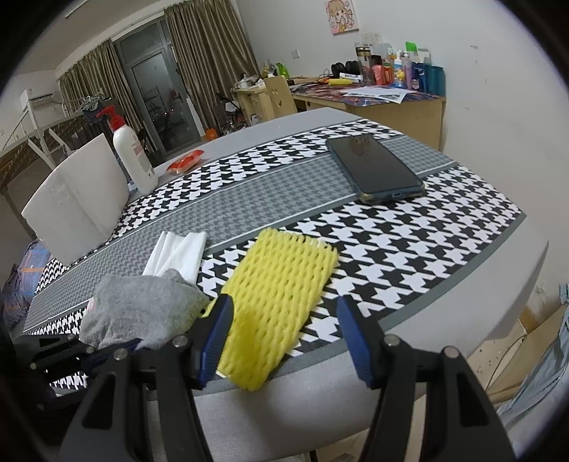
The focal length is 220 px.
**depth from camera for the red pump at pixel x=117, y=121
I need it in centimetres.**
Roughly 25.9 centimetres.

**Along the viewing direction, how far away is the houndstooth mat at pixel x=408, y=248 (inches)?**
Roughly 6.1 inches.

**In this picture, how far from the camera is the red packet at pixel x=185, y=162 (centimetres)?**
Roughly 35.8 centimetres.

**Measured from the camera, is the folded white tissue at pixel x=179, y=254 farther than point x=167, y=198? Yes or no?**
No.

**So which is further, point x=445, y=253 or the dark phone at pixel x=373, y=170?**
The dark phone at pixel x=373, y=170.

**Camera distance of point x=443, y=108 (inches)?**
Roughly 25.5 inches.

